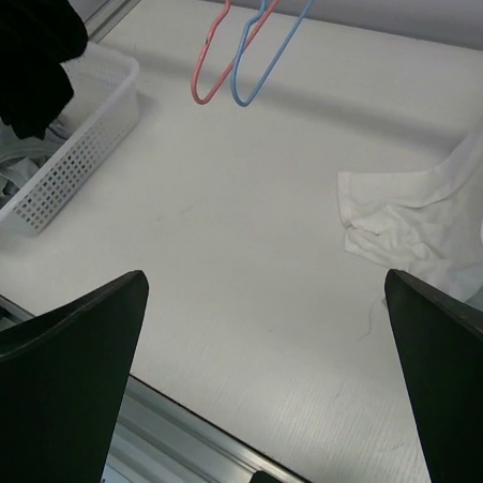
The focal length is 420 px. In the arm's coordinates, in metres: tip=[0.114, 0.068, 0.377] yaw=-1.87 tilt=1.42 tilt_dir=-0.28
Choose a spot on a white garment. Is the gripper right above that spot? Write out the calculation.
White garment: at (443, 223)
Spot straight below the gripper: (314, 416)
Offset right in the picture ≈ 0.178 m
Offset up in the picture ≈ 0.218 m
Picture right, in the arm's axes = (cos(yaw), sin(yaw)) = (cos(-1.87), sin(-1.87)) = (-0.295, -0.956)
Picture up, in the arm's axes = (-sin(yaw), cos(yaw)) = (0.956, -0.295)
Move = offset right * picture right + offset up * picture up = 0.178 * (-0.295, -0.956) + 0.218 * (0.956, -0.295) = (0.156, -0.234) m
New position = tip + move = (0.114, 0.068) + (0.156, -0.234) = (0.270, -0.166) m
Length of the move = sqrt(0.156^2 + (-0.234)^2) = 0.281 m
Lined up (within 0.02 m)? 0.281 >= 0.02, so no
